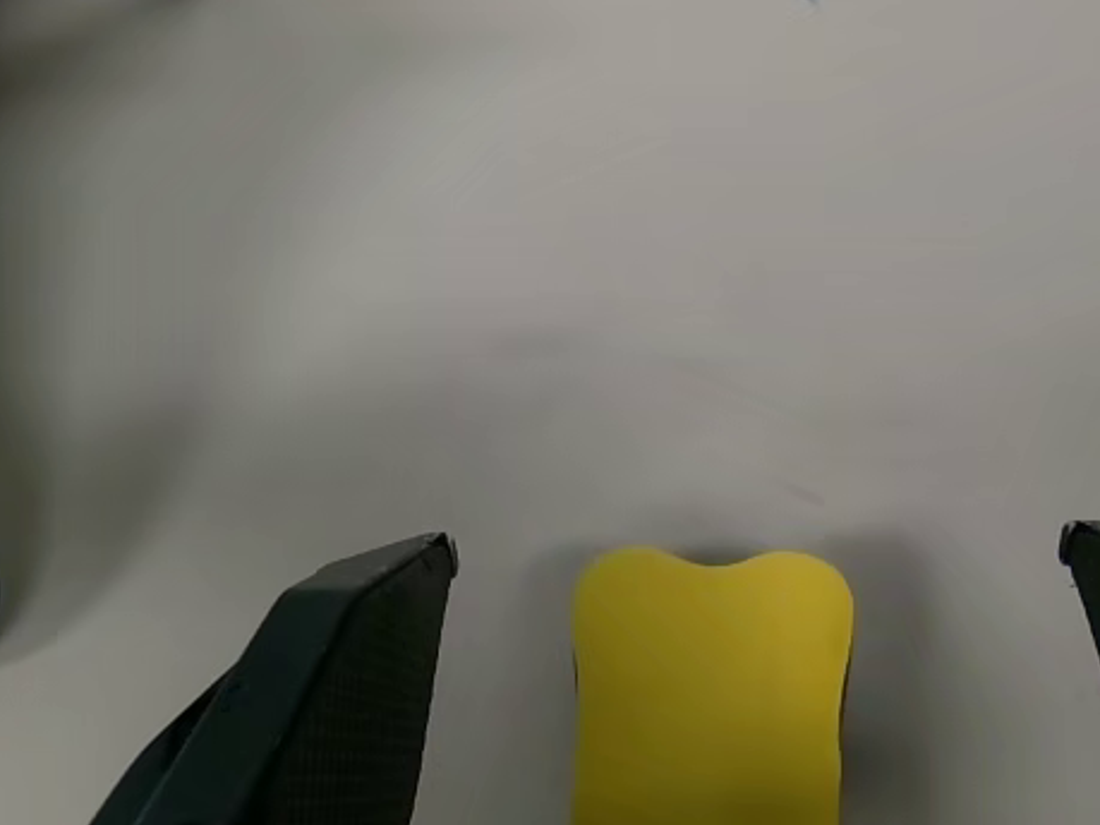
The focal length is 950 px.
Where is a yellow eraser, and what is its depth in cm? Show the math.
Pixel: (708, 783)
Endpoints: (570, 801), (839, 806)
Size in the image = √((839 − 570)² + (806 − 801)²) = 269 px
True size ≈ 3.0 cm
Depth = focal length × true size / size in the image = 950 × 3.0 / 269 = 10.6 cm
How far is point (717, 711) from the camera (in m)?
0.11
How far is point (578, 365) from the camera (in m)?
0.15
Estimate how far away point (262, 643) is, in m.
0.07
